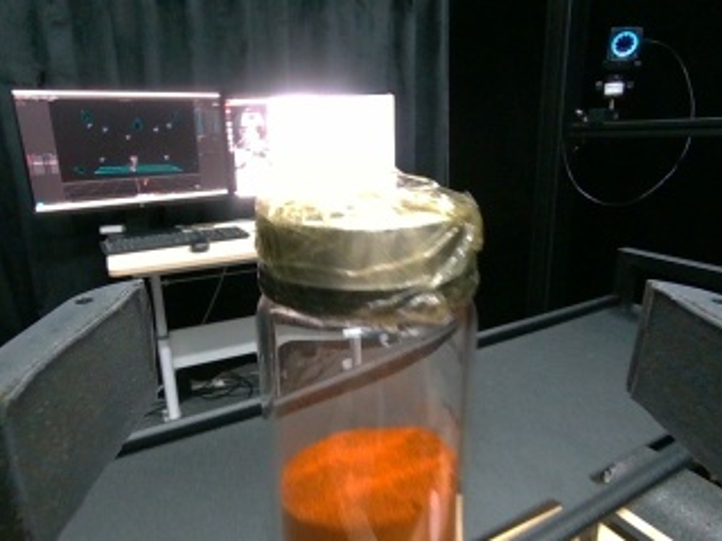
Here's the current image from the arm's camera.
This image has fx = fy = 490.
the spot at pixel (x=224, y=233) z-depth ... 1.572 m
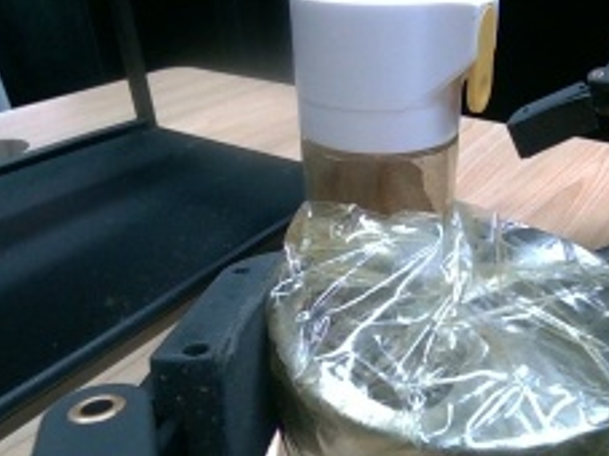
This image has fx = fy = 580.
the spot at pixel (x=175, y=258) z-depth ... 0.323 m
